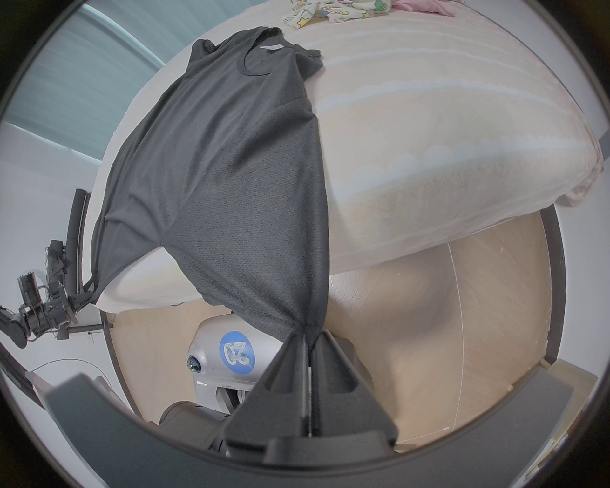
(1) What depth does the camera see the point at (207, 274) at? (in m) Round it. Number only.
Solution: 0.12
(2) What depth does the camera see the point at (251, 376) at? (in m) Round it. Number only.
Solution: 0.26
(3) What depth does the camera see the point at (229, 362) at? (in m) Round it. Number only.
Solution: 0.29
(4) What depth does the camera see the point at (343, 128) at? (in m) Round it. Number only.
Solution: 0.11
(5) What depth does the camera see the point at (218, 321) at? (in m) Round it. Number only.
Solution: 0.35
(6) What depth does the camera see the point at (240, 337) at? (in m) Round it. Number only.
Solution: 0.30
